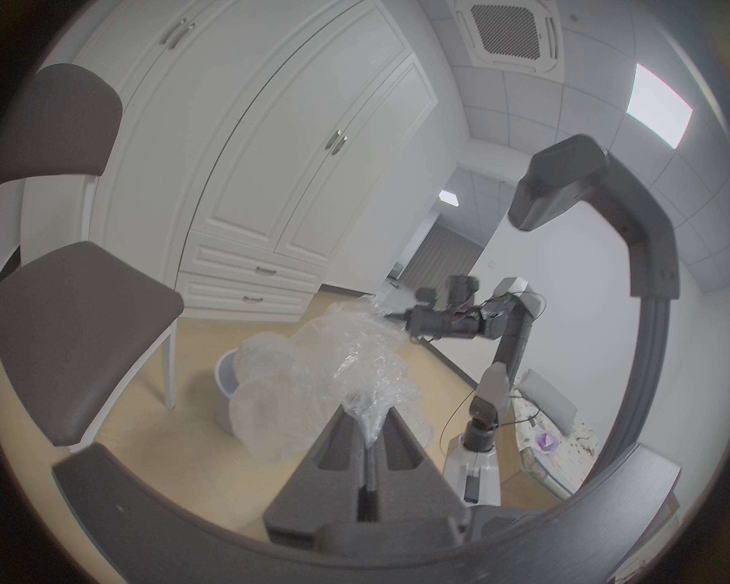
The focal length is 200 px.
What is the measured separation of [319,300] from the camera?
188.5cm

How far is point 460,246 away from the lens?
6064 mm

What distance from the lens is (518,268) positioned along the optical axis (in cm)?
182.9

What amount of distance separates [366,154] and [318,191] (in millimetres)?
336

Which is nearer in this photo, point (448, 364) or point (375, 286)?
point (448, 364)

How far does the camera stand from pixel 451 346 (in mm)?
2195

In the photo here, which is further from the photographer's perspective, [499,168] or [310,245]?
[499,168]

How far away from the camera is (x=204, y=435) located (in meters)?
0.423

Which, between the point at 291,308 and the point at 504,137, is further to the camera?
the point at 504,137

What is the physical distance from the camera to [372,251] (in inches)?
90.67

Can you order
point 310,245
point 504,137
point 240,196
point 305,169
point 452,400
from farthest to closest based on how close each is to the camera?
point 504,137 → point 452,400 → point 310,245 → point 305,169 → point 240,196

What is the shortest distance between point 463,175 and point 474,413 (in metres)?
4.244

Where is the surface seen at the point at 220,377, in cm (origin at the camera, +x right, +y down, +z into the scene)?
(-44.4, 26.1, 49.4)

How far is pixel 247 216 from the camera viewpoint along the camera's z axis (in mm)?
719

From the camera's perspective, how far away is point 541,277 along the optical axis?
167.2 cm

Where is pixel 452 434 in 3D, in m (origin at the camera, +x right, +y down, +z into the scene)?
(0.585, 0.945, 1.067)

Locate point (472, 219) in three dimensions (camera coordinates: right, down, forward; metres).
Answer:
(3.008, -2.059, 4.912)

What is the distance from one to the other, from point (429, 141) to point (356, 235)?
136.5 centimetres

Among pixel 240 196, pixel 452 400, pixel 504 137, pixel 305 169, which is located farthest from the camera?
pixel 504 137

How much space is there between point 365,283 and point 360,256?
486mm

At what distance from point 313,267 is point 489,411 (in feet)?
3.470

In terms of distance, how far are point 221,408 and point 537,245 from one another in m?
2.802

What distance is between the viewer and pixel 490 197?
334.0 centimetres
